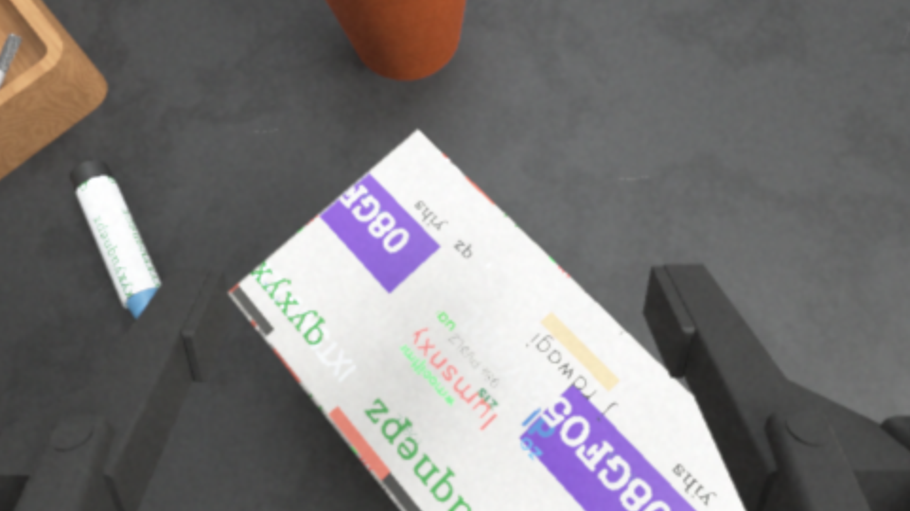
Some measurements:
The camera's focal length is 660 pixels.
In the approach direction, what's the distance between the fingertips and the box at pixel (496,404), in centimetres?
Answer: 2.0 centimetres
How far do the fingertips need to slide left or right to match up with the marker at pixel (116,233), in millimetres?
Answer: left 127 millimetres
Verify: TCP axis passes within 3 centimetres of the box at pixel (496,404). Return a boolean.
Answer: false
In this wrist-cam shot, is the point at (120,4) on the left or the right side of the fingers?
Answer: left
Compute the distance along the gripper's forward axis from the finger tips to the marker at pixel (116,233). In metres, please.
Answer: 0.129 metres
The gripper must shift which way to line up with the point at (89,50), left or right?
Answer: left
